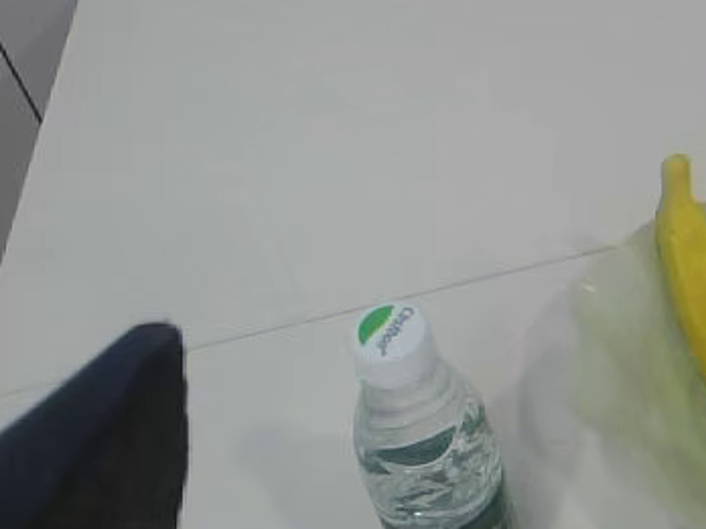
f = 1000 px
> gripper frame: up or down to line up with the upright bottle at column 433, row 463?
down
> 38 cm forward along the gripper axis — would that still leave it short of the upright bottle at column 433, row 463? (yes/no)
no
